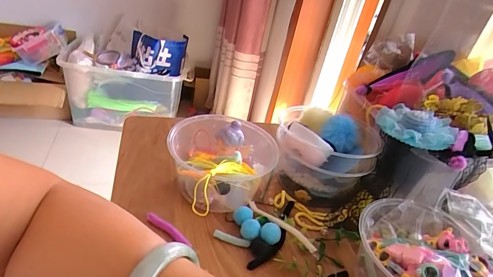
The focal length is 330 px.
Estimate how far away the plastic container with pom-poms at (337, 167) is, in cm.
38.1
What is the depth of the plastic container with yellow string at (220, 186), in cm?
36.2
